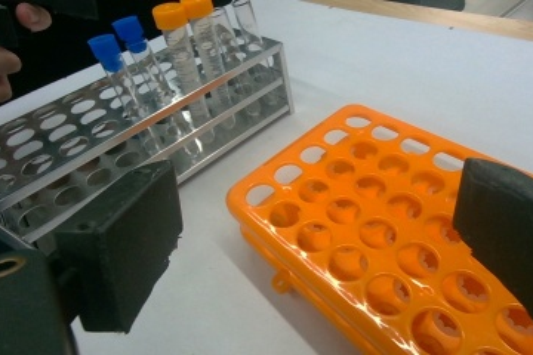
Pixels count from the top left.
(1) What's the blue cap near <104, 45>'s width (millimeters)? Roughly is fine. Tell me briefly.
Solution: roughly 16 mm
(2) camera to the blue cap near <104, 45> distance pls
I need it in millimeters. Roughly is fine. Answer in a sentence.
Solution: The camera is 204 mm from the blue cap near <104, 45>.
